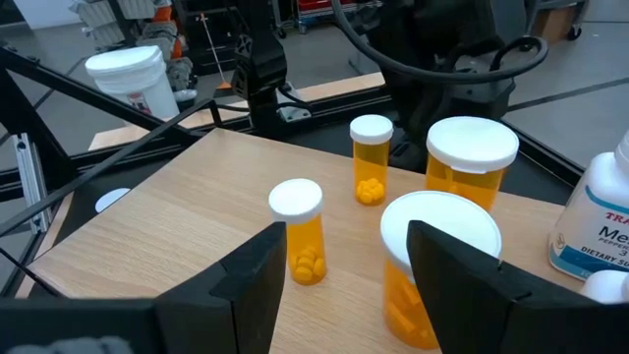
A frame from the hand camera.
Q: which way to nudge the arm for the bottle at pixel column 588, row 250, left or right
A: Right.
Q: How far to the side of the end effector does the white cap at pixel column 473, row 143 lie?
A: 0.072 m to the right.
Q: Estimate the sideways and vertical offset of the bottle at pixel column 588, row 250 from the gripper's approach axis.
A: 0.127 m to the right, 0.034 m down.
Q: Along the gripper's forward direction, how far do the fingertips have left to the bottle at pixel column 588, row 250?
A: Approx. 0.041 m.
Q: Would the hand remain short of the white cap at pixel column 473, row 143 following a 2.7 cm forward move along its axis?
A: Yep.
